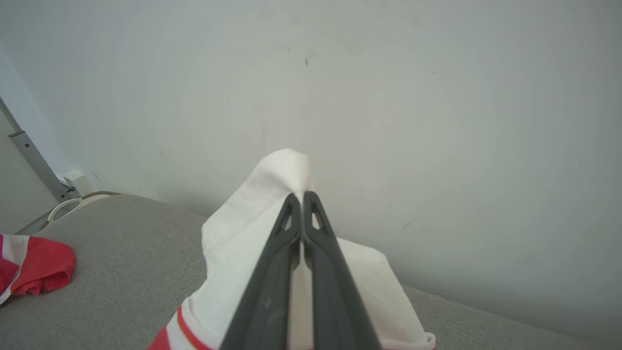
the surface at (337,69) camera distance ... 0.269 m
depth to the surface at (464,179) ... 0.295 m
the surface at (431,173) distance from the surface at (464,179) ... 0.040 m
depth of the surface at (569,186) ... 0.266 m
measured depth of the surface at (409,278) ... 0.401 m
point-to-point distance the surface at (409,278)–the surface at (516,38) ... 0.359 m
